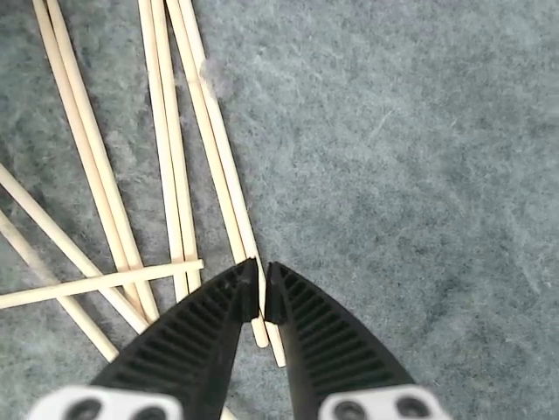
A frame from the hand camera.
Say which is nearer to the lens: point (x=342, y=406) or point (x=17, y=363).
The closer one is point (x=342, y=406).

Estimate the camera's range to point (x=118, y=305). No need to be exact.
It's 18 centimeters away.

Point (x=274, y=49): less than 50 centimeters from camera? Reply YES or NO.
YES

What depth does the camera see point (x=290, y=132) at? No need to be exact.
19 centimeters.

